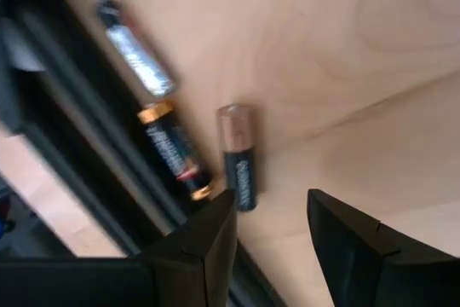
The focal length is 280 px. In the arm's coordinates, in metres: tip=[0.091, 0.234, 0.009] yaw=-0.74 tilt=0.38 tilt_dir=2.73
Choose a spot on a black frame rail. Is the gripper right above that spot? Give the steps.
Black frame rail: at (75, 162)
Where the gripper would land: (285, 181)
Gap right in the image ~ -0.116 m
Gap up in the image ~ -0.005 m, after correcting for the viewing angle (in raw pixels, the point is above the landing spot)
Image right, in the arm's axes = (cos(yaw), sin(yaw)) = (cos(-0.74), sin(-0.74)) = (0.738, -0.674)
Image up, in the arm's axes = (-sin(yaw), cos(yaw)) = (0.674, 0.738)
Move = gap right * image right + gap up * image up = -0.116 * (0.738, -0.674) + (-0.005) * (0.674, 0.738) = (-0.089, 0.074) m
Target = tip + move = (0.091, 0.234) + (-0.089, 0.074) = (0.002, 0.308) m
Distance to move = sqrt((-0.089)**2 + 0.074**2) = 0.116 m
Lined up (within 0.02 m)? 0.116 >= 0.02, so no
